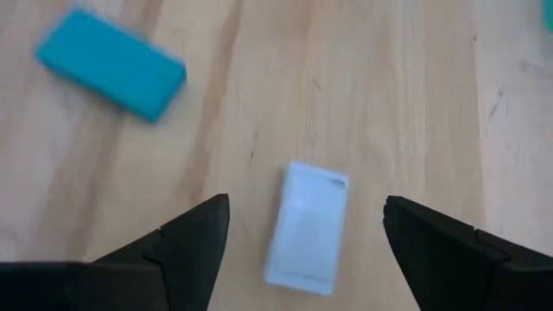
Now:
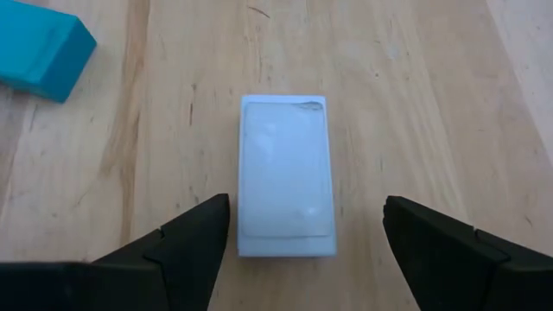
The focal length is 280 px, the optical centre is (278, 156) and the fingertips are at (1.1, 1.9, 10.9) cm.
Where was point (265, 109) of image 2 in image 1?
[306, 177]
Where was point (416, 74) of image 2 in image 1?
[417, 165]
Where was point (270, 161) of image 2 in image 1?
[301, 220]
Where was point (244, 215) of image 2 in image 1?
[277, 255]
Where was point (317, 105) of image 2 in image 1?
[342, 185]
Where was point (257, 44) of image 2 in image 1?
[310, 113]
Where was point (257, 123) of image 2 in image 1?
[298, 188]
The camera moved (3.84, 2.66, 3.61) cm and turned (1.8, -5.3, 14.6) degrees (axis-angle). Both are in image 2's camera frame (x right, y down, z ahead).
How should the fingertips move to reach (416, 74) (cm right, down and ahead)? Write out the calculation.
Match in image 1: (417, 165)
Lens distortion: small
Corrected for the turn = (417, 165) rotated by (-1.8, 5.3, -14.6) degrees = (449, 134)
Shift in y = 134 - 74 = 60 px
Pixels from centre = 134 - 156 = -22 px
Depth = (focal length * move down - pixels from centre * move ahead) / shift = (280 * 2.66 - (-22) * 3.61) / 60 = (744.8 - (-79.42)) / 60 = 824.22 / 60 = 13.7 cm
Right of the camera = (x - centre x) * depth / focal length = (416 - 278) * 13.7 / 280 = 6.8 cm
Down from the camera = (y - centre y) * depth / focal length = (74 - 156) * 13.7 / 280 = -4.0 cm
Offset = (right, down, depth) - fingertips = (6.8, -4.0, 13.7) - (1.1, 1.9, 10.9) = (5.7, -5.9, 2.8) cm
Between the fingers? no
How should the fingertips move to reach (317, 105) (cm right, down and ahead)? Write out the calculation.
Match in image 1: (342, 185)
Lens distortion: small
Corrected for the turn = (342, 185) rotated by (-1.8, 5.3, -14.6) degrees = (376, 174)
Shift in y = 174 - 105 = 69 px
Pixels from centre = 174 - 156 = 18 px
Depth = (focal length * move down - pixels from centre * move ahead) / shift = (280 * 2.66 - 18 * 3.61) / 69 = (744.8 - 64.98) / 69 = 679.82 / 69 = 9.9 cm
Right of the camera = (x - centre x) * depth / focal length = (317 - 278) * 9.9 / 280 = 1.4 cm
Down from the camera = (y - centre y) * depth / focal length = (105 - 156) * 9.9 / 280 = -1.8 cm
Offset = (right, down, depth) - fingertips = (1.4, -1.8, 9.9) - (1.1, 1.9, 10.9) = (0.3, -3.7, -1.0) cm
Between the fingers? no
